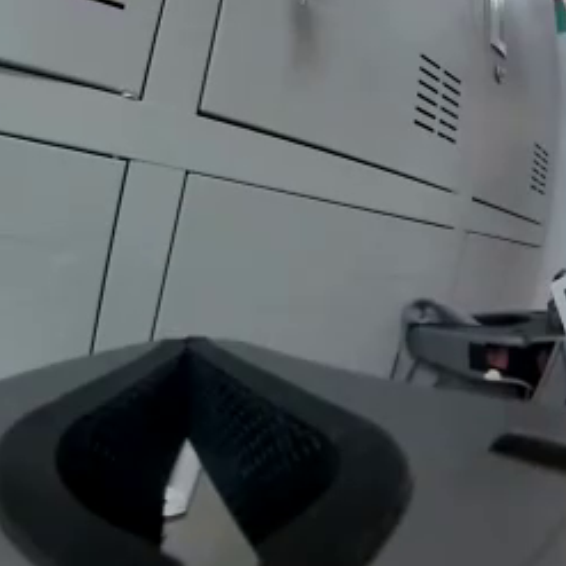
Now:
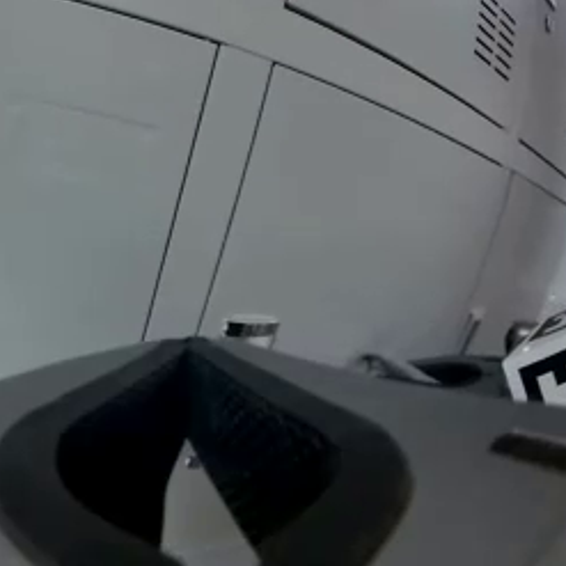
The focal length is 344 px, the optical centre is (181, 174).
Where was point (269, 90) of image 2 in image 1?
[184, 199]
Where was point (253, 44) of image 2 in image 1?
[164, 156]
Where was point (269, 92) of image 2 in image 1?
[184, 202]
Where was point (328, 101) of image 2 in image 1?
[249, 202]
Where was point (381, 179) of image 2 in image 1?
[314, 268]
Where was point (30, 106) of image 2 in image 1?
out of view
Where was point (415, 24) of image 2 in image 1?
[345, 106]
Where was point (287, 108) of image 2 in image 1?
[205, 215]
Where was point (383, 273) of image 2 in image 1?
[327, 355]
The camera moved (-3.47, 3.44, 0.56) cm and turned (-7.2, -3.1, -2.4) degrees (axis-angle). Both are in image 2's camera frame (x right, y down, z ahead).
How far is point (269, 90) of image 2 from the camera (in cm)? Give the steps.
In image 1: (184, 199)
Lens distortion: small
Corrected for the turn = (184, 199) rotated by (7.2, 3.1, 2.4) degrees = (202, 156)
Parallax in x = 202 - 269 = -67 px
Pixels from centre = 202 - 181 = 21 px
Depth = (focal length * move right - pixels from centre * move ahead) / parallax = (344 * (-3.47) - 21 * 0.56) / (-67) = (-1193.68 - 11.76) / (-67) = -1205.44 / (-67) = 18.0 cm
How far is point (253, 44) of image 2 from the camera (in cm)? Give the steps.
In image 1: (164, 156)
Lens distortion: too large to triangulate
Depth ~ 16.5 cm
